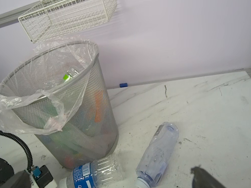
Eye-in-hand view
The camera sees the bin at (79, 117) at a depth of 38.5 centimeters.
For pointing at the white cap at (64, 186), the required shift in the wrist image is down.
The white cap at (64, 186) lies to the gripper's left.
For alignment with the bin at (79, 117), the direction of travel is left.
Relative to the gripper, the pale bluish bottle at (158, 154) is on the right.
